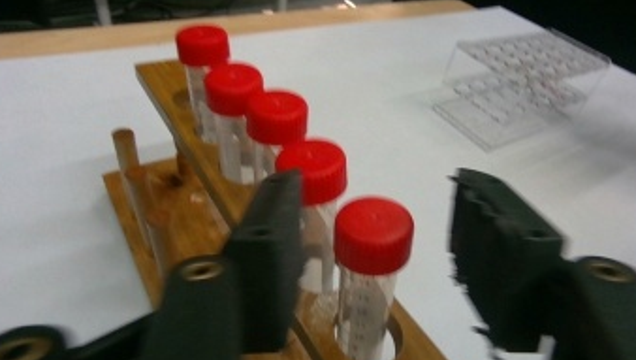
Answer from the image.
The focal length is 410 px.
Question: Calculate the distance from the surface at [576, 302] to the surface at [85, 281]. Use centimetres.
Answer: 23.7cm

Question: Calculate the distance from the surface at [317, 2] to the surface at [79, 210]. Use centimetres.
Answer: 230.3cm

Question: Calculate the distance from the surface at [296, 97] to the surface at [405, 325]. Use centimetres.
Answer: 8.6cm

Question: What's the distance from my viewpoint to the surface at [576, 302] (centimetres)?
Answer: 6.0cm

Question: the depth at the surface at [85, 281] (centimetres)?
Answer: 22.6cm

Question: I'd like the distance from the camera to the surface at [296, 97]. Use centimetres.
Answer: 14.3cm

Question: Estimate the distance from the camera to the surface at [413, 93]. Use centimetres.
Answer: 44.0cm

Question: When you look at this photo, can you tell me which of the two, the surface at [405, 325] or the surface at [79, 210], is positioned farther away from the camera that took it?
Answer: the surface at [79, 210]

